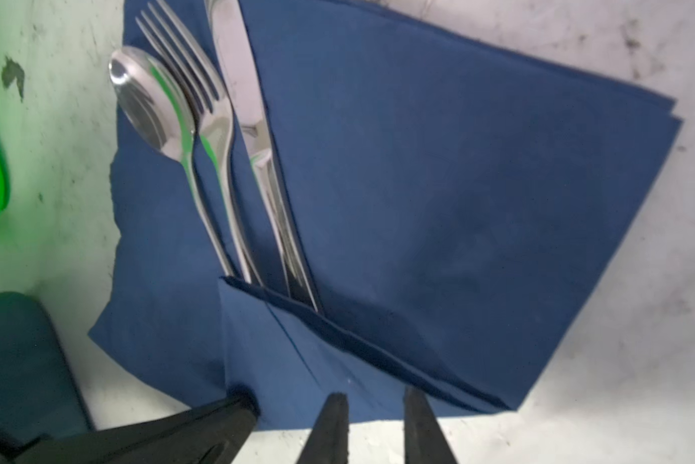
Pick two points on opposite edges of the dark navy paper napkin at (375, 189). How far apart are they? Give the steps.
Real size: about 15.1 cm
Opposite edges: (302, 427), (427, 25)
Size in the image = sqrt((427 - 302)^2 + (427 - 25)^2) = 421 px
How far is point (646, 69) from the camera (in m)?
0.08
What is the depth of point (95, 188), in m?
0.20
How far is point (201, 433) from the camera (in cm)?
13.9
